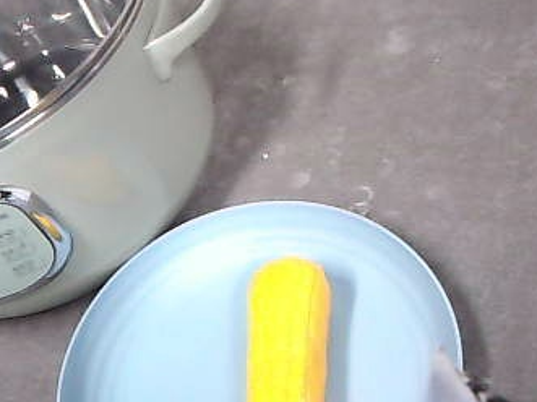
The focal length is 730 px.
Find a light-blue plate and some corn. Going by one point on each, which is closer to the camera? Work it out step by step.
Light-blue plate: at (153, 375), depth ≈ 39.4 cm
Corn: at (289, 290), depth ≈ 35.4 cm
Comparison: 35.4 < 39.4
Answer: corn
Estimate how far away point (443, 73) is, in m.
0.466
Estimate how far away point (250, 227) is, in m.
0.419
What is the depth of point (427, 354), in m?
0.348
